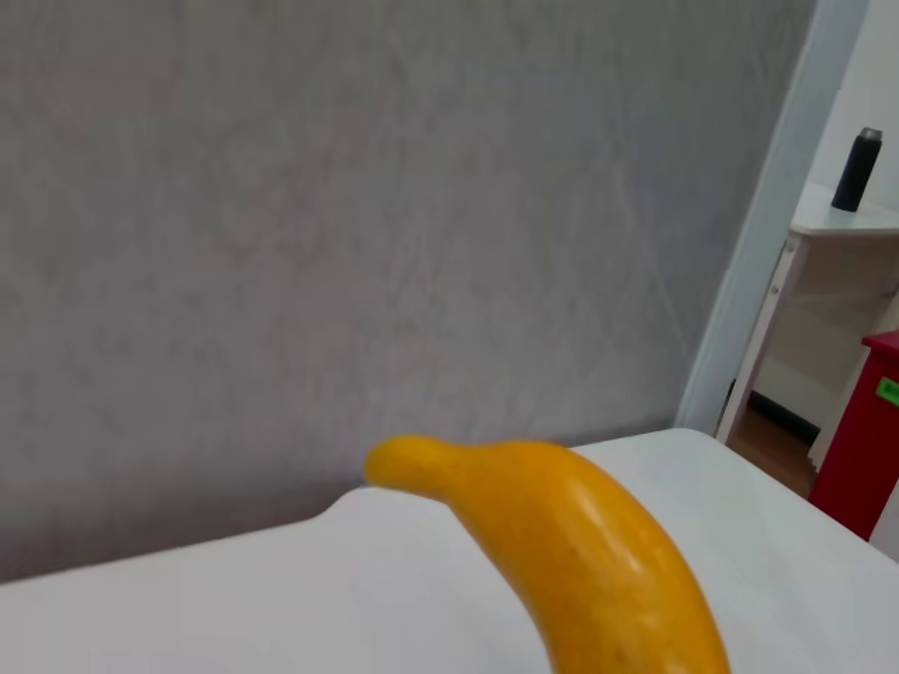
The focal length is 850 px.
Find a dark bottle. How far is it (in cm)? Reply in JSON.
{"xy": [856, 169], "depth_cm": 213.8}
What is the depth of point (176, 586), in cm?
53.1
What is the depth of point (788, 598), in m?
0.624
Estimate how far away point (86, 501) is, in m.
0.554
